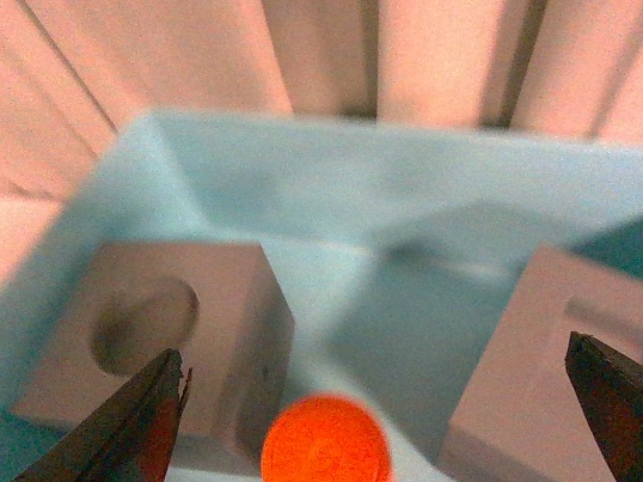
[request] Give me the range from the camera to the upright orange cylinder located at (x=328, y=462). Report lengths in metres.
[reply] 0.158m.
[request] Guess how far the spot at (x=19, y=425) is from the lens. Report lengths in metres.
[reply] 0.216m.
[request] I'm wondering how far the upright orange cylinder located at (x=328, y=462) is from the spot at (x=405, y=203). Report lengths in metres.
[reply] 0.158m.
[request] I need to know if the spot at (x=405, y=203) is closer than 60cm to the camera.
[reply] Yes.
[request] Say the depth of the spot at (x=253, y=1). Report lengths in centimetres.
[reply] 21.7cm.
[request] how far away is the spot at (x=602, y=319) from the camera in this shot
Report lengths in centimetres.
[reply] 18.6cm.
